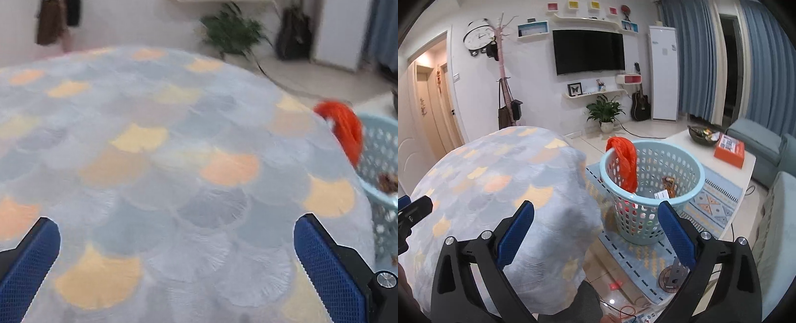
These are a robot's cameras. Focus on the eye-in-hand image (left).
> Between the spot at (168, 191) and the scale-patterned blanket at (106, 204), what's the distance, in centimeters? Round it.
approx 5cm
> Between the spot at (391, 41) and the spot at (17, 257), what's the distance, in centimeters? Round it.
approx 303cm
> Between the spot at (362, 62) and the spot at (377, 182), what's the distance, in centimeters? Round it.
approx 254cm
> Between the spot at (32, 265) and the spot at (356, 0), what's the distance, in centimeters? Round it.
approx 277cm
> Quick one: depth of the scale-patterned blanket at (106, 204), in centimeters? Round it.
The depth is 21cm.
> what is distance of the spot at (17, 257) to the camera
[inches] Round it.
That's 3in.
